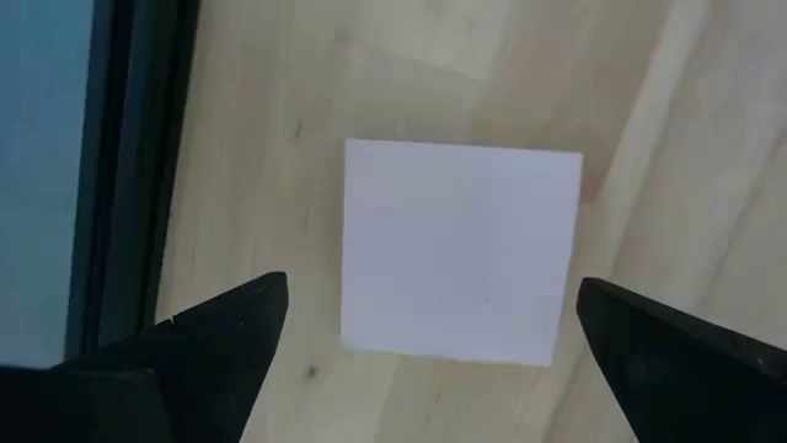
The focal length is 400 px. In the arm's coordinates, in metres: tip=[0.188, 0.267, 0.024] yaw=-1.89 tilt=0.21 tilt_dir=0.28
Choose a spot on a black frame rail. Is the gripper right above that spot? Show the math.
Black frame rail: pixel (135, 160)
Going straight down, the gripper lands at: (436, 262)
Gap right in the image: about -0.105 m
Gap up in the image: about 0.037 m
Image right, in the arm's axes = (cos(yaw), sin(yaw)) = (cos(-1.89), sin(-1.89)) = (-0.314, -0.949)
Image up, in the arm's axes = (-sin(yaw), cos(yaw)) = (0.949, -0.314)
Move = gap right * image right + gap up * image up = -0.105 * (-0.314, -0.949) + 0.037 * (0.949, -0.314) = (0.068, 0.088) m
Goal = tip + move = (0.188, 0.267) + (0.068, 0.088) = (0.256, 0.355) m
Length of the move = sqrt(0.068^2 + 0.088^2) = 0.111 m
Lined up (within 0.02 m)? 0.111 >= 0.02, so no
